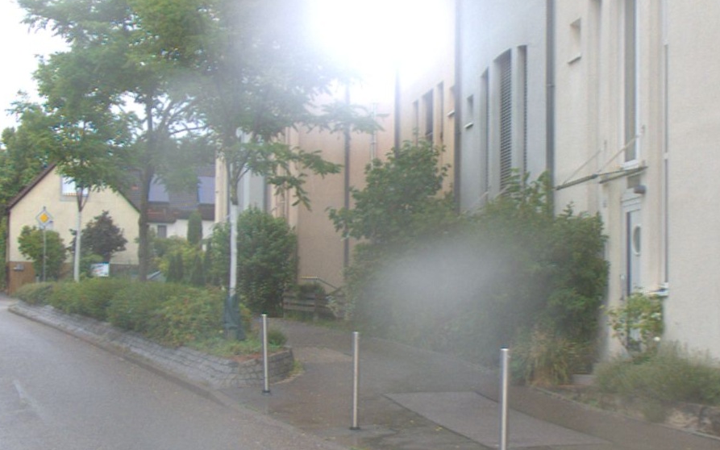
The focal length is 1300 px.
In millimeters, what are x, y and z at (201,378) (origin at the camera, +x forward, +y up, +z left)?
(18036, -2029, 2184)

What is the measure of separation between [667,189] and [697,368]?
297 cm

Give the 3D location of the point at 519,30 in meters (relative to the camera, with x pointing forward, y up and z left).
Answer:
(21.28, 3.03, -2.61)

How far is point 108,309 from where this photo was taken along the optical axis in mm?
27604

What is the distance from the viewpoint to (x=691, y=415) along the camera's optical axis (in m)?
13.1

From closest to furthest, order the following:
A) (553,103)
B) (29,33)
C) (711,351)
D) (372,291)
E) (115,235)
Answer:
(711,351) → (553,103) → (372,291) → (29,33) → (115,235)

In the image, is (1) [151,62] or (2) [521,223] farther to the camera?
(1) [151,62]

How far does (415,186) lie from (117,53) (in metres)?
6.05

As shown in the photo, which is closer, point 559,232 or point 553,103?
point 559,232

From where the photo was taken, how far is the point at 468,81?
24308 mm

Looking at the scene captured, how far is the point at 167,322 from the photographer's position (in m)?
21.1

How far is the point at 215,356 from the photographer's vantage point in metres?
18.2

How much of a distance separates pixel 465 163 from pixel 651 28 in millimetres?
8531

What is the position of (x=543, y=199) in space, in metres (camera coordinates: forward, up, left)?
(19.48, 0.37, -2.75)

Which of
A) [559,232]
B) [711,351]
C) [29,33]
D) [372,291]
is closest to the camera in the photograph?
[711,351]

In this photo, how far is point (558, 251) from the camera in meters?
17.2

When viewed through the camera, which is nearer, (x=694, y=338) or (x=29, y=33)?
(x=694, y=338)

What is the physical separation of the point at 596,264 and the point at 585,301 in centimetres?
63

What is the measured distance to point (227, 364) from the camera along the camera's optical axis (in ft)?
56.6

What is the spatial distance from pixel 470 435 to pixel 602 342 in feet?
16.9

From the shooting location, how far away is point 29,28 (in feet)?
90.7

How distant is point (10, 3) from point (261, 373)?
12663 millimetres

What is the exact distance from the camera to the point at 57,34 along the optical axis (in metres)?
26.7
